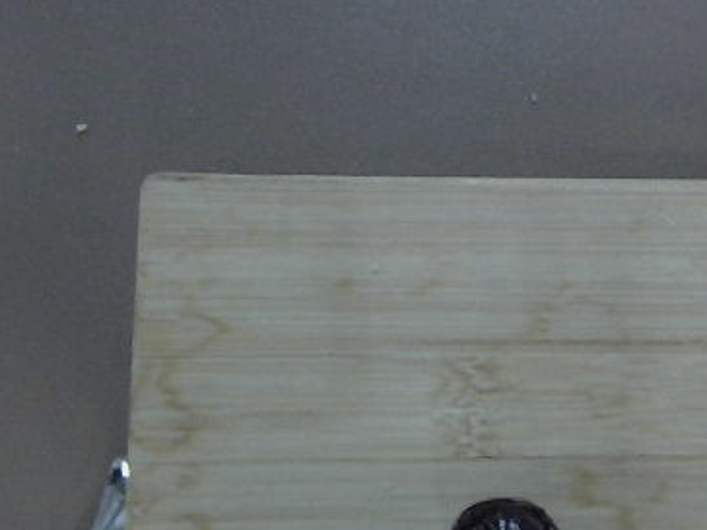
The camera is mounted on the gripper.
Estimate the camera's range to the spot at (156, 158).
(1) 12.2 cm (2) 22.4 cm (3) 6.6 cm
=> 2
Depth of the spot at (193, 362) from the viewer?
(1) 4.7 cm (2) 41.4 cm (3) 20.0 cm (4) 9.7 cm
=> 3
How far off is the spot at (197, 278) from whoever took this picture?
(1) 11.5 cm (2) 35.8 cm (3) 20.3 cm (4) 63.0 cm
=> 3
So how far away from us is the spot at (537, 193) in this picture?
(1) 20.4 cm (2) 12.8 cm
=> 1
